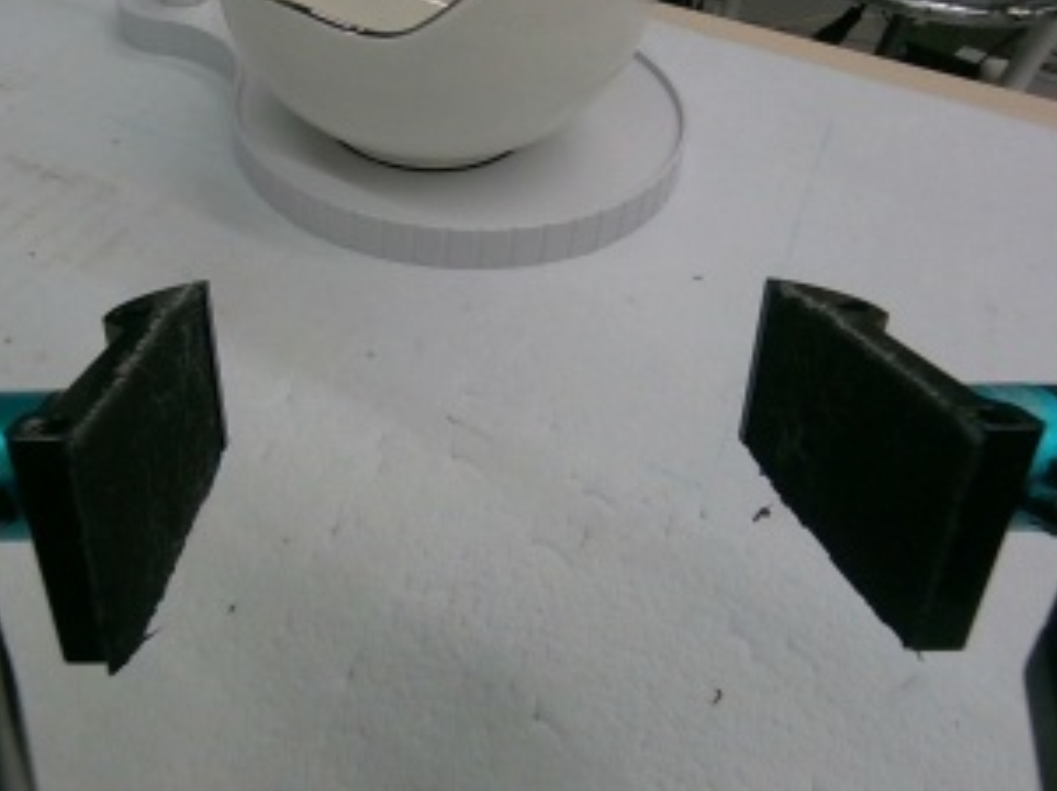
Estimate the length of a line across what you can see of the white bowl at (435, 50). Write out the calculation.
Physical size ≈ 11.4 cm
Edges: (243, 59), (628, 59)
Size in the image = 628 - 243 = 385 px
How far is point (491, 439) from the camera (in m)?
0.191
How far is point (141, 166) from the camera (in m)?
0.266
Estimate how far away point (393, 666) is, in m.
0.152
